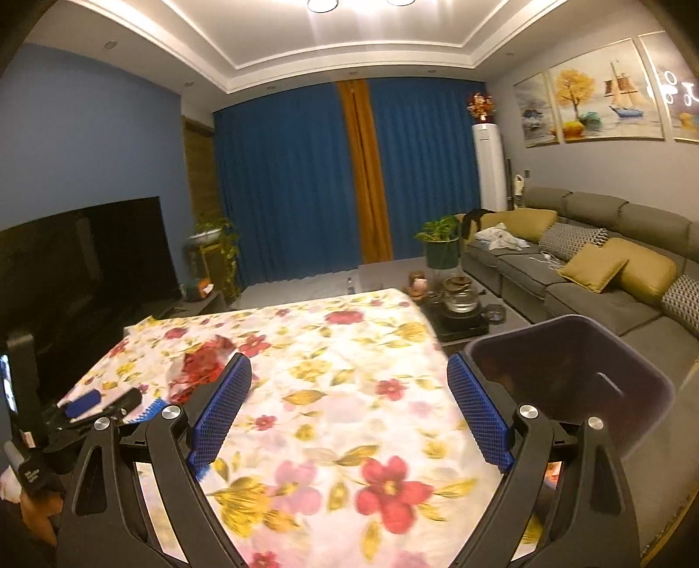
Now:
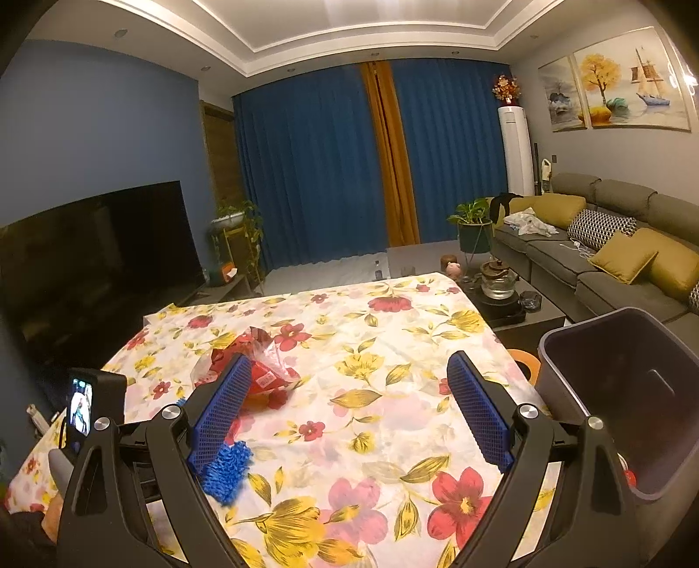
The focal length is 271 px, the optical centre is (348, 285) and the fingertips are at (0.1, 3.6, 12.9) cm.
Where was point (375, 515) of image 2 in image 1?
[312, 491]
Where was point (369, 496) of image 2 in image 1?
[307, 476]
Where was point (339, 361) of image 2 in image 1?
[293, 366]
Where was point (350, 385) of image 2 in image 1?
[300, 386]
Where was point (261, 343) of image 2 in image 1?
[225, 350]
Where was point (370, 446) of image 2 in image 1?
[311, 435]
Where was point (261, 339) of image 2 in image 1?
[226, 346]
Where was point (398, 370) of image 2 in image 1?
[343, 374]
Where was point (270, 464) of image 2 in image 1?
[230, 449]
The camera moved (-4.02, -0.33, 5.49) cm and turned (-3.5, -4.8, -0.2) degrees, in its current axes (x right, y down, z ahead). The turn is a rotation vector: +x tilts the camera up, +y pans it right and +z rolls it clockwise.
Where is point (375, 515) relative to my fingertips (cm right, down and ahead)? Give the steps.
In image 1: (312, 491)
Lens distortion: too large to triangulate
Depth by eye ~ 15.7 cm
Right of the camera ~ 2.2 cm
Down from the camera ~ 18.5 cm
Offset = (right, down, depth) - fingertips = (2.2, 18.5, 15.7) - (0.1, 3.6, 12.9) = (2.1, 14.9, 2.8) cm
Is that point where the fingertips would close? no
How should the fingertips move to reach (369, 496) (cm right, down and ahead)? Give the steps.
In image 1: (307, 476)
Lens distortion: too large to triangulate
Depth by eye ~ 17.6 cm
Right of the camera ~ 1.8 cm
Down from the camera ~ 17.8 cm
Offset = (right, down, depth) - fingertips = (1.8, 17.8, 17.6) - (0.1, 3.6, 12.9) = (1.7, 14.2, 4.7) cm
Is that point where the fingertips would close? no
